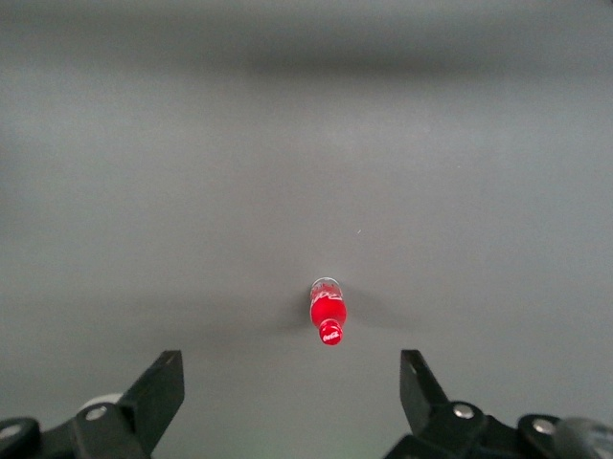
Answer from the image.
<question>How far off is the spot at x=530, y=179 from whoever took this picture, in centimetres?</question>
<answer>Around 61.5 centimetres.</answer>
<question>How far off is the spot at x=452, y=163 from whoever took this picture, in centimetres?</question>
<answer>Around 61.2 centimetres.</answer>
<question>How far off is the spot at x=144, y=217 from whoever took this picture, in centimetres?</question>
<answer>Around 62.4 centimetres.</answer>
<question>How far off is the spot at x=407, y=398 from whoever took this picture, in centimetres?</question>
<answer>Around 13.0 centimetres.</answer>
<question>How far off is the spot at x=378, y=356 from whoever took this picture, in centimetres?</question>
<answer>Around 66.4 centimetres.</answer>
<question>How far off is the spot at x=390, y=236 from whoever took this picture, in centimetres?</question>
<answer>Around 63.1 centimetres.</answer>
